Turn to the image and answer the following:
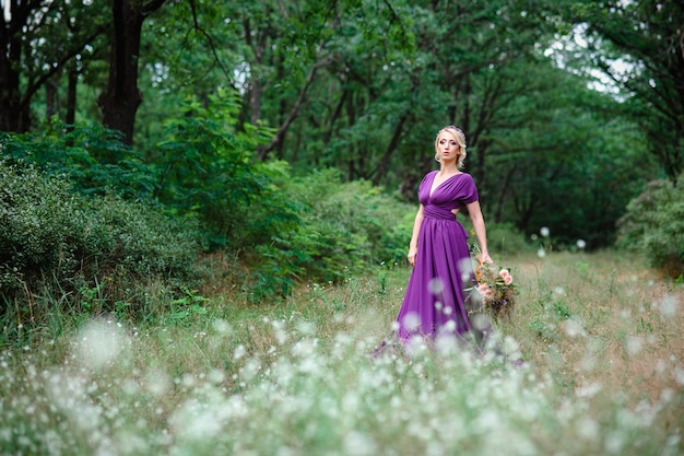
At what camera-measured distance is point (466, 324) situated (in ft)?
16.6

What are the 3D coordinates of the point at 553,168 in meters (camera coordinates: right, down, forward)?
(12.09, -3.37, 29.52)

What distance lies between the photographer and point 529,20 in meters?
15.9

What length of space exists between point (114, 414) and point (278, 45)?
7.97 meters

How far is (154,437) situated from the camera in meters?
3.26

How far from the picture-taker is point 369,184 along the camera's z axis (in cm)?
1530

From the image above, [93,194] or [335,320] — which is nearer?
[335,320]

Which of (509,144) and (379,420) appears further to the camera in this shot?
(509,144)

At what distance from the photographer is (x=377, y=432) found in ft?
9.46

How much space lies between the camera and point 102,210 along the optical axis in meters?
6.23

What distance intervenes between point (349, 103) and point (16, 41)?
12.7 meters

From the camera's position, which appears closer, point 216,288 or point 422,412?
point 422,412

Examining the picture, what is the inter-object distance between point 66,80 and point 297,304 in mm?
17581

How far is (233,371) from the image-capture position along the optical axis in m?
4.47

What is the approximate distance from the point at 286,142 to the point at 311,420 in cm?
2443

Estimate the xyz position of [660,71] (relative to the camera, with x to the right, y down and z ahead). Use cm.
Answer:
(830, -407, 1345)

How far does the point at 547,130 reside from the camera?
2167cm

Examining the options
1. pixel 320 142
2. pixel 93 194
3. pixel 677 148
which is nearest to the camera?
pixel 93 194

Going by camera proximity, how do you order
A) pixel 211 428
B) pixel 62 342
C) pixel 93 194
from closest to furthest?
1. pixel 211 428
2. pixel 62 342
3. pixel 93 194

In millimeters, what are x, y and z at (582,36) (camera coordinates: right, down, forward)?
(6584, -5225, 14102)

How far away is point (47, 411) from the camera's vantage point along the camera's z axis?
350 cm

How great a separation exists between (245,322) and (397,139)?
12379 millimetres

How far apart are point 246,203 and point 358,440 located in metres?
6.43
